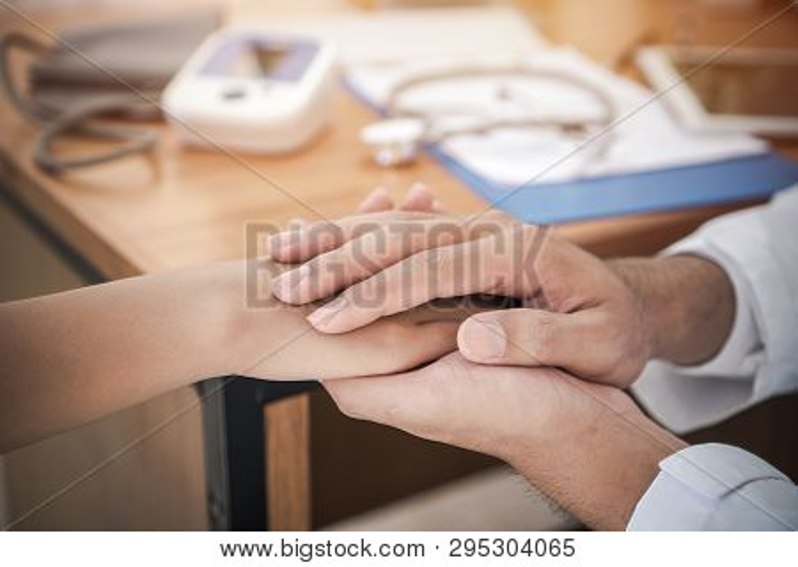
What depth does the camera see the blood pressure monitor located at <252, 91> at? Somewhere near 1.40 m.
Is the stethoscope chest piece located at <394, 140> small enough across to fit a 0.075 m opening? Yes.
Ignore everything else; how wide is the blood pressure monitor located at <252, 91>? Maybe 0.11 m.
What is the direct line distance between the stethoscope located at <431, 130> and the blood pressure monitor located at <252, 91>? roughly 0.17 m
